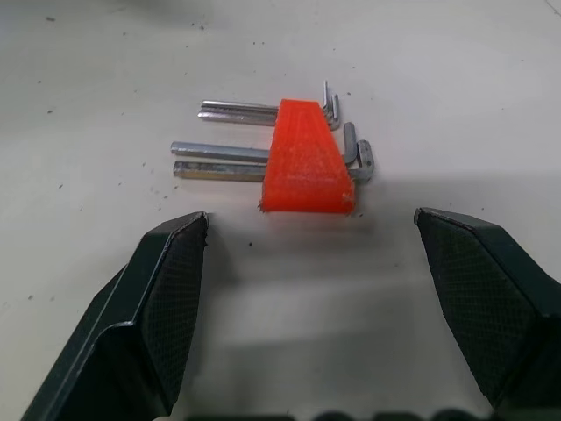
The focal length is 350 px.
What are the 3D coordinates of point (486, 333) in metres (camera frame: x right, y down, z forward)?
(0.043, 0.025, 0.070)

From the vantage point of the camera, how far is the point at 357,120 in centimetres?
12.7

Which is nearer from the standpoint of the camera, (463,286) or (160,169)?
(463,286)

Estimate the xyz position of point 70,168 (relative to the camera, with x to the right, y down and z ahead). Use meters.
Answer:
(-0.063, -0.013, 0.106)

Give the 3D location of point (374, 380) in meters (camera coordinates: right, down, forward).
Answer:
(0.025, 0.042, 0.086)

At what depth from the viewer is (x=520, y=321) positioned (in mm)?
61

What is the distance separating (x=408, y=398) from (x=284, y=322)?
0.115ft

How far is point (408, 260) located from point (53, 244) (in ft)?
0.330

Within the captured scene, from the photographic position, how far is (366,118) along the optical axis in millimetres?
129

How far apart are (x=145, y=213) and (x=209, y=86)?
5.5 centimetres

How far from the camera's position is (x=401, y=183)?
11.6cm

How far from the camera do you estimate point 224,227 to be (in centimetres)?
10.2

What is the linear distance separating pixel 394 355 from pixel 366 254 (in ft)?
0.092

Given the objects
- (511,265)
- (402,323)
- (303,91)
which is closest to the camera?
(511,265)

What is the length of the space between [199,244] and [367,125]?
0.076 meters

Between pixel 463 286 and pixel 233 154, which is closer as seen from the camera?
pixel 463 286

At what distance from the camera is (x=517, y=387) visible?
6.3cm

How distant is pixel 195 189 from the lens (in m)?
0.107

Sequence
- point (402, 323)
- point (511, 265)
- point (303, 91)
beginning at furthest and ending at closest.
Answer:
point (303, 91), point (402, 323), point (511, 265)

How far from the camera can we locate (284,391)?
0.272 feet

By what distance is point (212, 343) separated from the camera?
86mm

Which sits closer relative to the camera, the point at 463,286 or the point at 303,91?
the point at 463,286
